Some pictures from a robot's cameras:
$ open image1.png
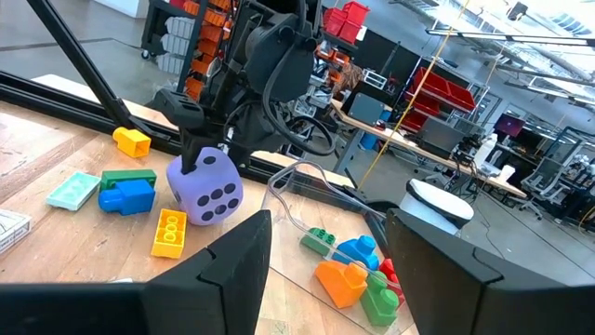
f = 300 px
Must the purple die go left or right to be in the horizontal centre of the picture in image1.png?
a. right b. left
a. right
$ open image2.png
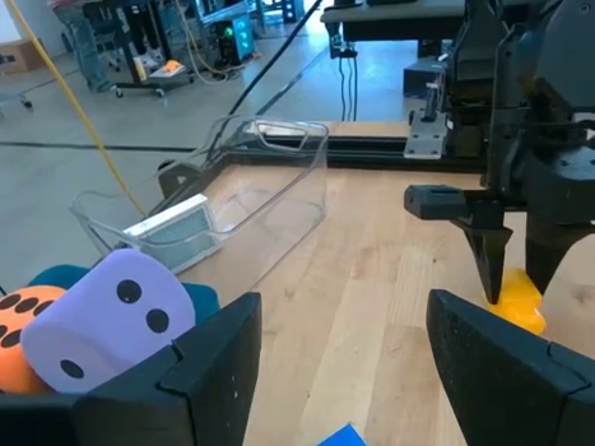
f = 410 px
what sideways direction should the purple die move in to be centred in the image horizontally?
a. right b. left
a. right
